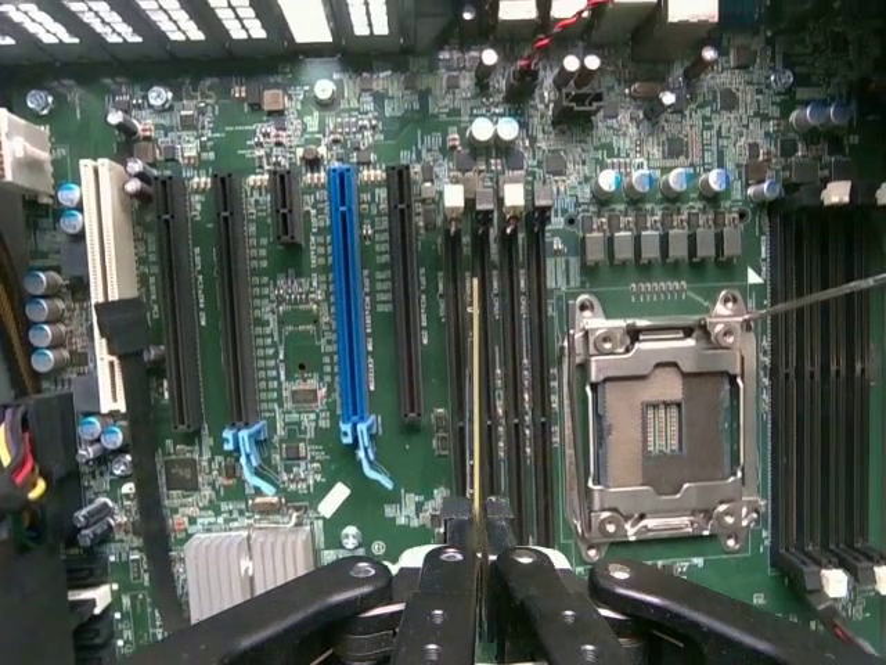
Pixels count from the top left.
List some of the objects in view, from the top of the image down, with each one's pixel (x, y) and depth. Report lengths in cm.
1. green motherboard: [486, 219]; 18.8 cm
2. black flat cable: [123, 323]; 17.6 cm
3. silver metal heatsink: [224, 570]; 19.5 cm

